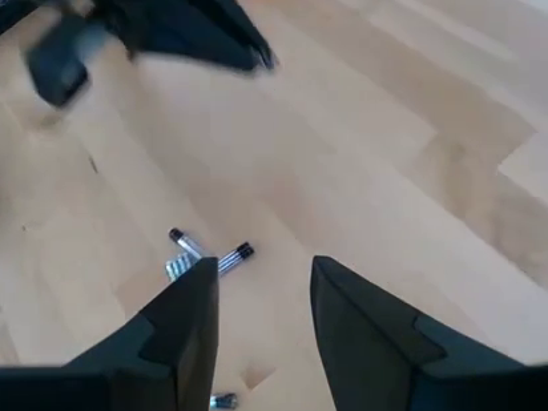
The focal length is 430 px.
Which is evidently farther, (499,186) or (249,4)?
(249,4)

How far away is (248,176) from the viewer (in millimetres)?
363

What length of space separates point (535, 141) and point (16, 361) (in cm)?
43.2

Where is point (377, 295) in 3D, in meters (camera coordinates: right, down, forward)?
(0.019, 0.017, 0.085)

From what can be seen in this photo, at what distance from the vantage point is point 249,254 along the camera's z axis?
331mm

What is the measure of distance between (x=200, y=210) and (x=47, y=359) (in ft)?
0.56

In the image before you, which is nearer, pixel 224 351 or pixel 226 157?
pixel 224 351

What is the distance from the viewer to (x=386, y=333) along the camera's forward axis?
0.233ft

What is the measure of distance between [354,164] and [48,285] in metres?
0.28

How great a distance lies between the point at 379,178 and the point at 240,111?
140 mm

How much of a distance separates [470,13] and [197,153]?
0.27 m

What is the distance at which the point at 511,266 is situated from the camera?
296 mm

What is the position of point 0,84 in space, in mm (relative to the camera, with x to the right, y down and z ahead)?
(-328, -146, 484)

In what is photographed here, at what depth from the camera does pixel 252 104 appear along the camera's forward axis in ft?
1.30

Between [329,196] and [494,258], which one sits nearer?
[494,258]

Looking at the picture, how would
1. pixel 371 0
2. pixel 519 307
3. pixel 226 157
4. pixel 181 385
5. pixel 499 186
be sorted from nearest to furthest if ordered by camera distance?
pixel 181 385 → pixel 519 307 → pixel 499 186 → pixel 226 157 → pixel 371 0

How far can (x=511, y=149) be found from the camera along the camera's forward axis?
0.33 meters

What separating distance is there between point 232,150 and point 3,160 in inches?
10.06

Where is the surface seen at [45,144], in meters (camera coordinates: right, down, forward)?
(-0.238, -0.064, 0.427)

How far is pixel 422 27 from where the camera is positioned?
0.40m

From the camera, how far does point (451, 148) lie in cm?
34.0

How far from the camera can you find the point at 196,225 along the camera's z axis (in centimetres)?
35.2

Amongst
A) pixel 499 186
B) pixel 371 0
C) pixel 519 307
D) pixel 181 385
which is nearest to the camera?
pixel 181 385
